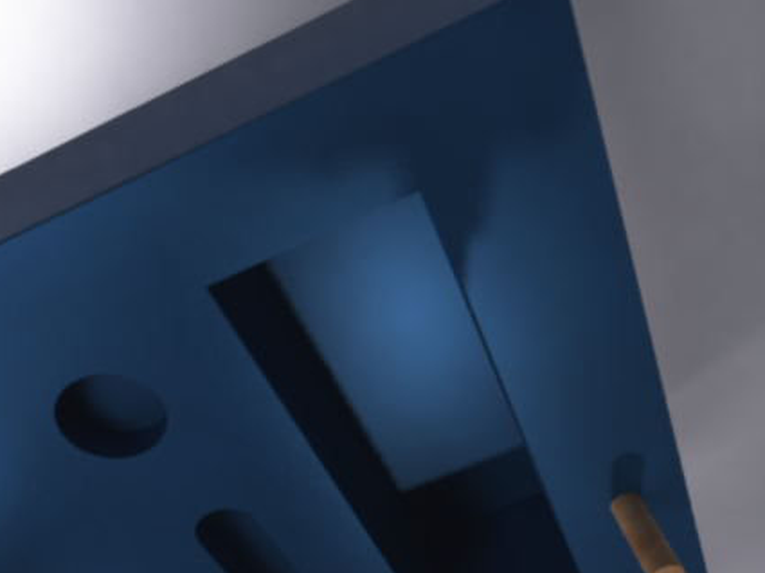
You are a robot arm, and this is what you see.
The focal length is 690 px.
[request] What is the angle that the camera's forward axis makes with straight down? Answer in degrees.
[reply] 30
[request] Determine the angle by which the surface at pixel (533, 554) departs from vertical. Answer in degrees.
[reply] 0
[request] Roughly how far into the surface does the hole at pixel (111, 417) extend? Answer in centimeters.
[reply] 1.0
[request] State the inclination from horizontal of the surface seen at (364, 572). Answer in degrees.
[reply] 0
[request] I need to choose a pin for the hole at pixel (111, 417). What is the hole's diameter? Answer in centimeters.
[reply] 2.5
